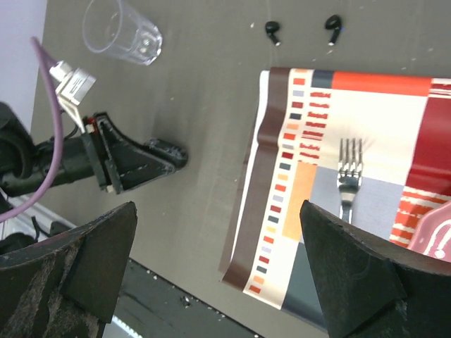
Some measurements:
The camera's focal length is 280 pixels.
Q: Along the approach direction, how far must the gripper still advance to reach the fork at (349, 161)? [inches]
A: about 5.0 in
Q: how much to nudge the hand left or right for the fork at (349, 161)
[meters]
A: 0.144 m right
